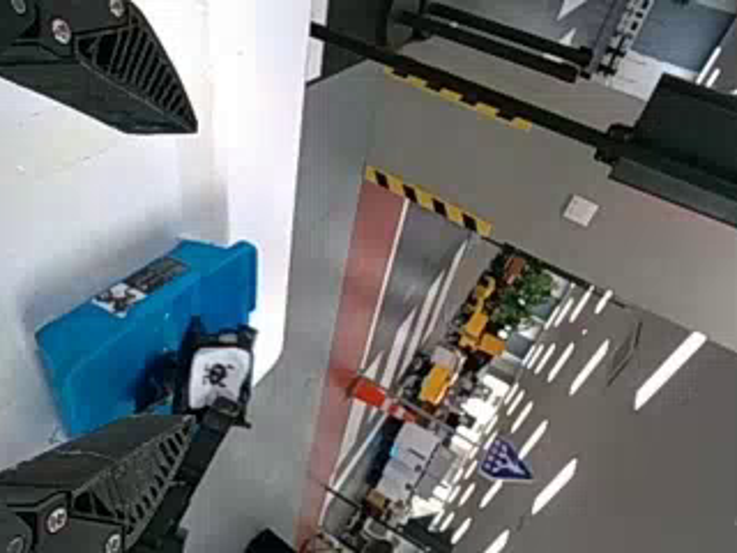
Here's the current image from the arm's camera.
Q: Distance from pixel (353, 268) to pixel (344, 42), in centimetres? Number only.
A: 199.0
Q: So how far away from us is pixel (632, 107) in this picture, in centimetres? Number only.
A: 248.7
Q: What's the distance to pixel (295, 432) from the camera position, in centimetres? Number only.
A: 412.3
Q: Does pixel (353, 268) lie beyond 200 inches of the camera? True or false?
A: false
